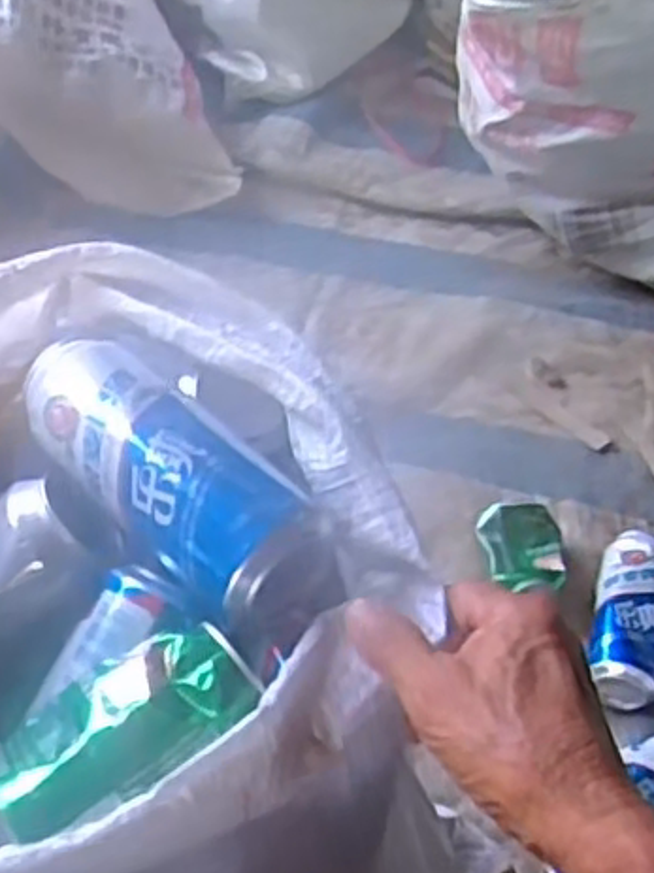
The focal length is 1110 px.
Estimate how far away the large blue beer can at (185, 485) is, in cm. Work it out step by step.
Edges: (37, 357), (318, 616)
True span ≈ 17.7 cm
Apparent span = √((318 − 37)² + (616 − 357)²) = 382 px
Distance = focal length × true span / apparent span = 1110 × 17.7 / 382 = 51.4 cm
